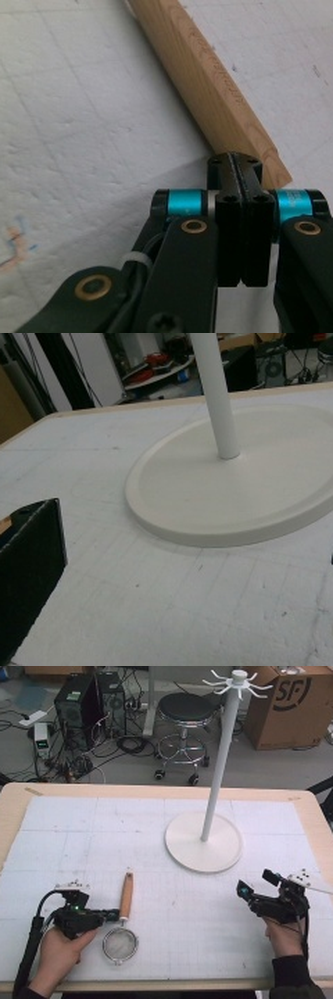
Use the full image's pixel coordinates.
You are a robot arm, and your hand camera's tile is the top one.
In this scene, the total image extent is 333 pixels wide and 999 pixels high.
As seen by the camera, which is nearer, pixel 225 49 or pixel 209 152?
pixel 209 152

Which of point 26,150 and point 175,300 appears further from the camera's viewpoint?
point 26,150

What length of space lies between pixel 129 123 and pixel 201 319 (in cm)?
7.8

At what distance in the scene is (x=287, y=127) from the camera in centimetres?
15.0

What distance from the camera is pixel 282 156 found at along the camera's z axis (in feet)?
0.457

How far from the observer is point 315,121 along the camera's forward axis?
16.4 cm

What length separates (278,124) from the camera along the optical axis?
14.8 cm

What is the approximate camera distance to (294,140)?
0.148 meters

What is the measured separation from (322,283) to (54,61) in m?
0.104

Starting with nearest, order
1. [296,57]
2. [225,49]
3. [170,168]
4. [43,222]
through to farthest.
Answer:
[43,222], [170,168], [225,49], [296,57]

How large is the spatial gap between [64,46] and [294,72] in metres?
0.131

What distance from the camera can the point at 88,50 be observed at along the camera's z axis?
0.115 metres

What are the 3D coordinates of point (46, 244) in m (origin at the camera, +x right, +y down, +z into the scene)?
(-0.032, 0.021, 0.084)

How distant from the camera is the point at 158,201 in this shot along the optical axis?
78 millimetres

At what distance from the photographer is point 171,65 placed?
0.118 m

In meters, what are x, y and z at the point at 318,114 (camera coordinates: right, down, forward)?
(0.089, -0.031, 0.168)

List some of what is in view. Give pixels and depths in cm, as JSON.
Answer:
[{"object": "handle", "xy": [200, 76], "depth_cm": 10.0}]
